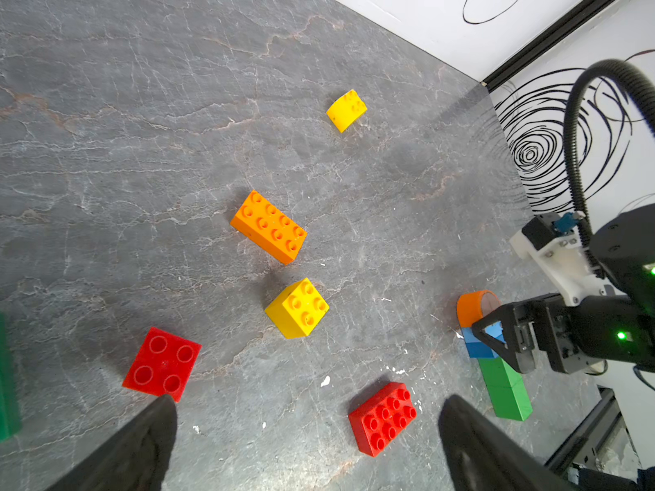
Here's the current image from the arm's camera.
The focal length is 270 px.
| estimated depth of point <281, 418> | 21.8 cm |
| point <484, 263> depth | 47.4 cm |
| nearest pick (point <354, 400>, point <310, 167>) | Point <354, 400> |
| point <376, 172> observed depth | 38.2 cm |
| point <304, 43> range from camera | 37.3 cm |
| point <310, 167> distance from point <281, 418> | 23.6 cm |
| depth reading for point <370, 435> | 23.9 cm |
